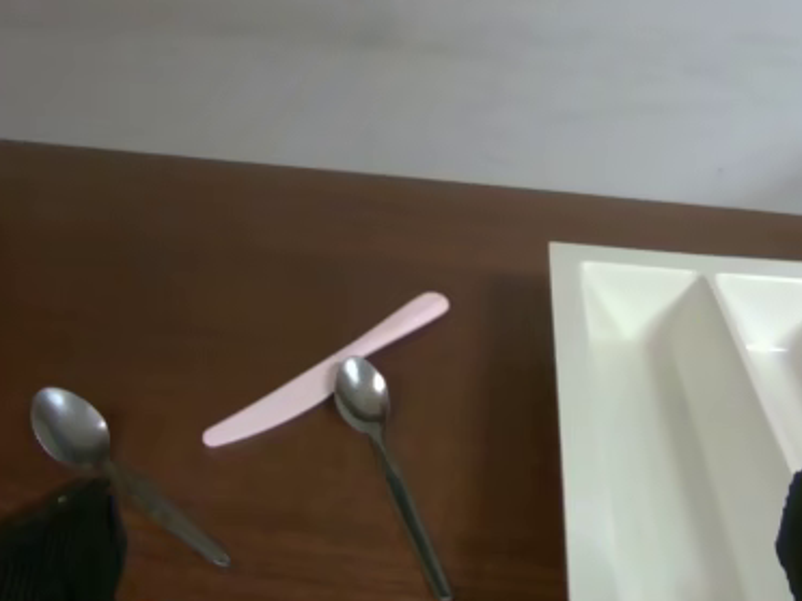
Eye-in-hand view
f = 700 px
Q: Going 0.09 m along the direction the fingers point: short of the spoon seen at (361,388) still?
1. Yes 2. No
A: 1. Yes
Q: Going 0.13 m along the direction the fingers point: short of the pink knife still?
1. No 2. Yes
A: 2. Yes
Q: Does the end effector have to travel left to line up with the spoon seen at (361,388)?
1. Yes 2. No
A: 1. Yes
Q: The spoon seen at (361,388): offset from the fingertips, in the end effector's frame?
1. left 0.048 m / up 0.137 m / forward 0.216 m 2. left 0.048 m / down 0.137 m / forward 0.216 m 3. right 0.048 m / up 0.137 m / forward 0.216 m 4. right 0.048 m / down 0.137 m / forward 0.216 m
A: 2. left 0.048 m / down 0.137 m / forward 0.216 m
